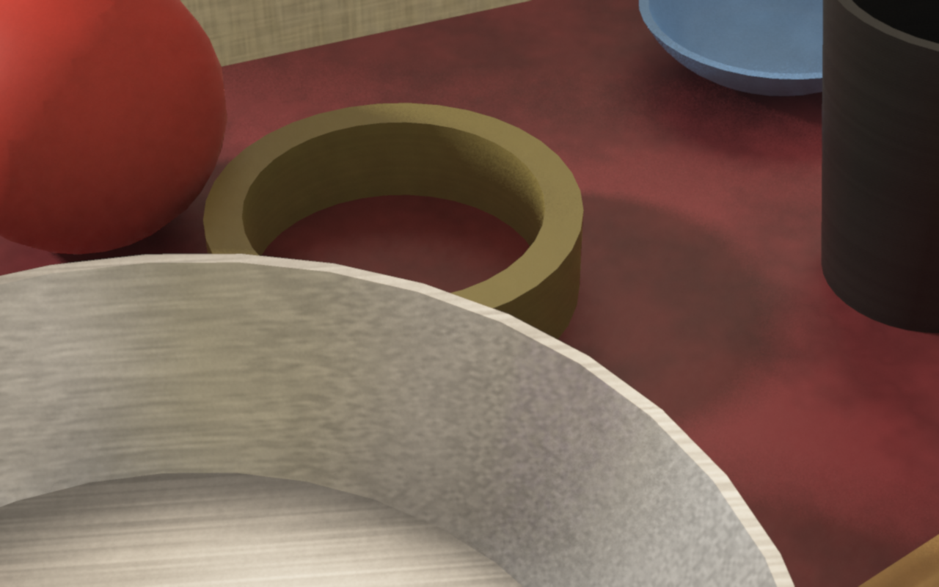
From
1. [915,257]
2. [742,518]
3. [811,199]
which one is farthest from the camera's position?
[811,199]

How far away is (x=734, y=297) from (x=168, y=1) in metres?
0.163

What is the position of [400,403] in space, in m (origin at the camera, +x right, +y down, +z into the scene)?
(-0.015, 0.024, 0.357)

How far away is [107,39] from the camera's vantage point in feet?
1.298

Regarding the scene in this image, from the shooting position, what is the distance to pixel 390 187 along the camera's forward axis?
457mm

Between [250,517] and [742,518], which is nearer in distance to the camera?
[742,518]

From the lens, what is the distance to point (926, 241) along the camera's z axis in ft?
1.281

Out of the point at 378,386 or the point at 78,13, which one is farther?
the point at 78,13

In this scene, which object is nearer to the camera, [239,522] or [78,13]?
[239,522]

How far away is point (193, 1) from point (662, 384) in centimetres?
37.6

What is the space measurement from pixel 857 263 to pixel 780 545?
0.085 metres

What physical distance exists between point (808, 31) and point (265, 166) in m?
0.191

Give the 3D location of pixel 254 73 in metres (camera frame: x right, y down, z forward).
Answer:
(-0.066, -0.068, 0.508)

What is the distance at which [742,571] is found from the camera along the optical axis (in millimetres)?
298

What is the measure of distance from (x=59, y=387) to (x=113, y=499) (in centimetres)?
2.7

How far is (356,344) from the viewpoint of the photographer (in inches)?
14.11

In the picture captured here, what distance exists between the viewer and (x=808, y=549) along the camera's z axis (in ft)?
1.168

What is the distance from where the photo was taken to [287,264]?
36.0cm

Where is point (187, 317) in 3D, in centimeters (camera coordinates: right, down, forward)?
(-6.2, 0.5, 36.3)

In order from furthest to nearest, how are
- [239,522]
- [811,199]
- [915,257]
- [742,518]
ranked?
[811,199]
[915,257]
[239,522]
[742,518]

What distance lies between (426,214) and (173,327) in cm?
10.7

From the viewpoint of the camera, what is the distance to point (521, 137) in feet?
1.435

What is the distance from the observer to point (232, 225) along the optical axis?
40.7 cm
